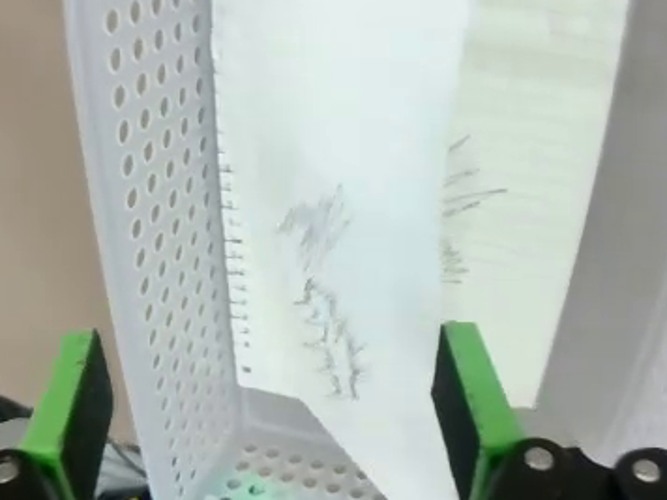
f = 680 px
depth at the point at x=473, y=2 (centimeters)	20.9
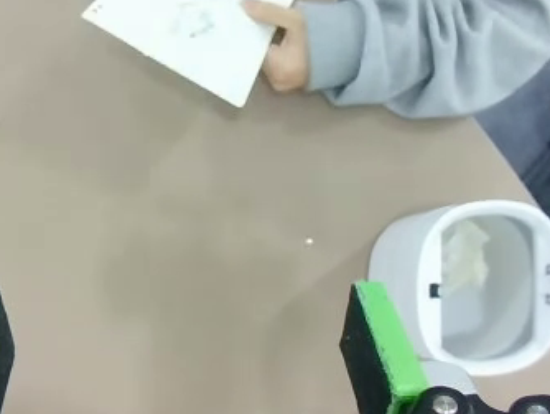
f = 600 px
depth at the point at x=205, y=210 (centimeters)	55.0
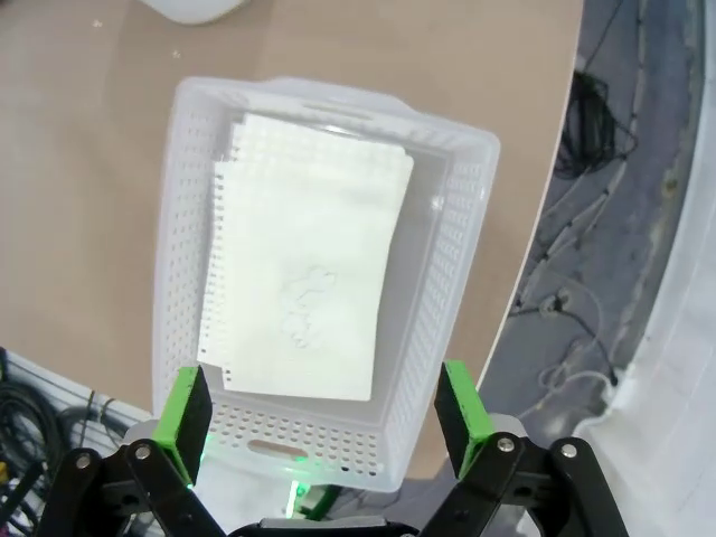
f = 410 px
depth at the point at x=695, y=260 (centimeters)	108.1
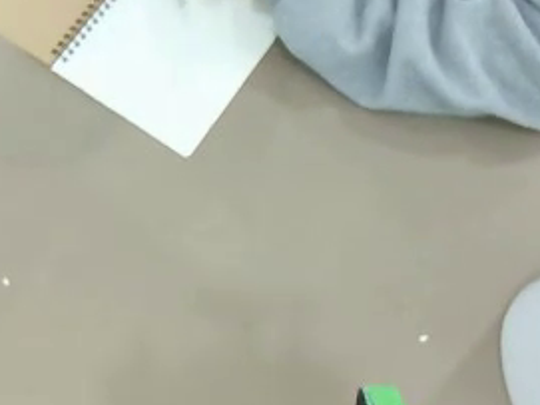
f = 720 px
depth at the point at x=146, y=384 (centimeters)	52.3
